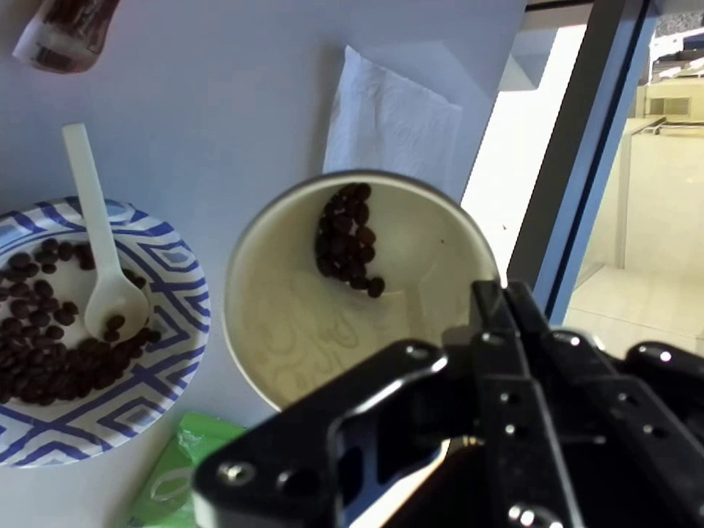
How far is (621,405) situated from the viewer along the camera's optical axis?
91 millimetres

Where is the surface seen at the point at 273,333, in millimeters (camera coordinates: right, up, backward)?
(-30, -27, -210)

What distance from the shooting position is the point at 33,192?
315mm

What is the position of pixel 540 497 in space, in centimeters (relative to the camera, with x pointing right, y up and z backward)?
(2.5, -3.1, -6.9)

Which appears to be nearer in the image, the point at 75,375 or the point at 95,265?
the point at 95,265

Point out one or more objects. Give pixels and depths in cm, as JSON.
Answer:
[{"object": "bowl", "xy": [183, 297], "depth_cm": 35.8}, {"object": "white spoon", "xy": [97, 212], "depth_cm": 30.1}]

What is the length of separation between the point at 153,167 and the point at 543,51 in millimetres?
1000

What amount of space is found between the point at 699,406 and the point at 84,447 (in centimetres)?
32.3

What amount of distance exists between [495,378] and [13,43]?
0.31m

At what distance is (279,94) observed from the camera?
41.0 centimetres

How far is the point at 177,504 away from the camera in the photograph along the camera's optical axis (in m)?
0.08

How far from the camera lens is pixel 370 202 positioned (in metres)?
0.23

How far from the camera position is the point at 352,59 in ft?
1.47

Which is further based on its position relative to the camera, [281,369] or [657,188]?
[657,188]

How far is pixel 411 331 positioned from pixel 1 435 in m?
0.23

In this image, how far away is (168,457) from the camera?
39.3 cm

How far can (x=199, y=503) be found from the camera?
0.263ft

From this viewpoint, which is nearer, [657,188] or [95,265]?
[95,265]
